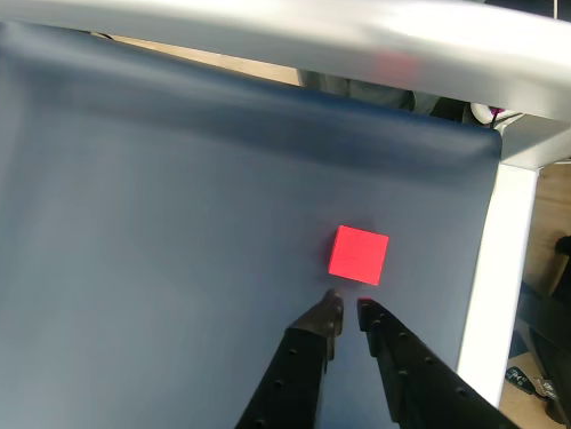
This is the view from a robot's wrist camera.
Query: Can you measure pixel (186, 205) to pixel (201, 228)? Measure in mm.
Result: 15 mm
